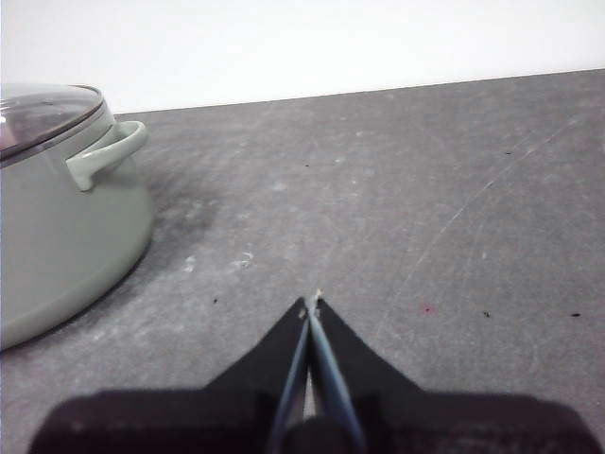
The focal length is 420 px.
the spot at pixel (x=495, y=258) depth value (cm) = 32
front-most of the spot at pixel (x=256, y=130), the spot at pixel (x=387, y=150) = spot at pixel (x=387, y=150)
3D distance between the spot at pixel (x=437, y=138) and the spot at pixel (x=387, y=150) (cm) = 6
